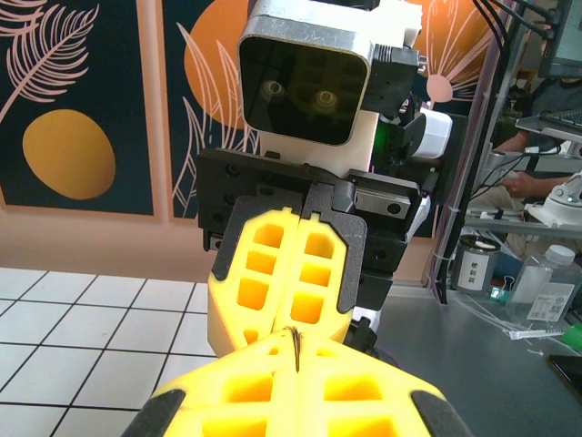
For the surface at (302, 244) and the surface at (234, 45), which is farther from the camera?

The surface at (234, 45)

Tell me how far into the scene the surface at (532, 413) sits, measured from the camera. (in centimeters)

About 51.9 centimetres

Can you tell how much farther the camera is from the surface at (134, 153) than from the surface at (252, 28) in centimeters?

About 59.1 centimetres

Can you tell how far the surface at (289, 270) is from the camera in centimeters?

About 12.5 centimetres

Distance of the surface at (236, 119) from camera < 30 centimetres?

No

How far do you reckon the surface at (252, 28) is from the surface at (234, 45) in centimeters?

About 57.1 centimetres

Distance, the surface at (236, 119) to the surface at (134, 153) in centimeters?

About 21.5 centimetres

